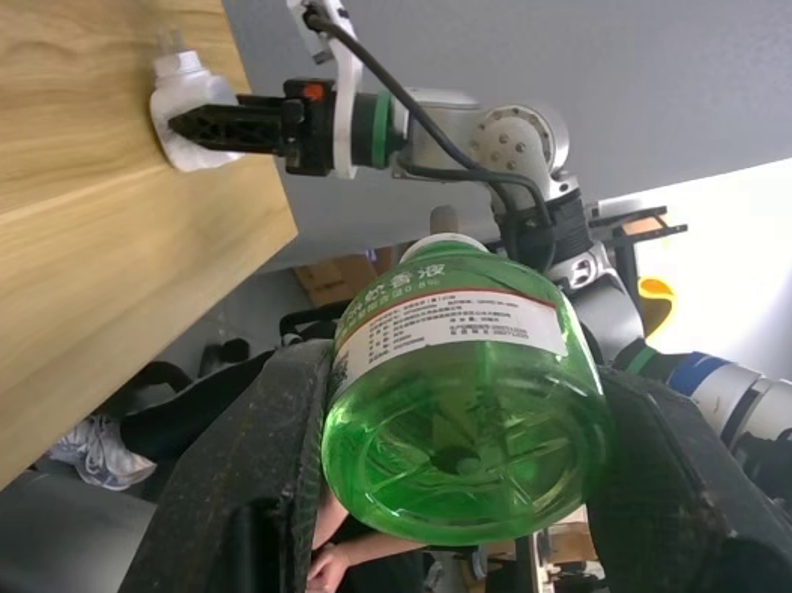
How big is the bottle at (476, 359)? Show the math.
Physical size: about 4.5 cm
Endpoints: (453, 543), (490, 254)
Apparent size = sqrt((490 - 453)^2 + (543 - 254)^2) = 291 px
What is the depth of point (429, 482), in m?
0.09
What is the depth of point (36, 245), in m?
0.30
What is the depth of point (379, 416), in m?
0.08
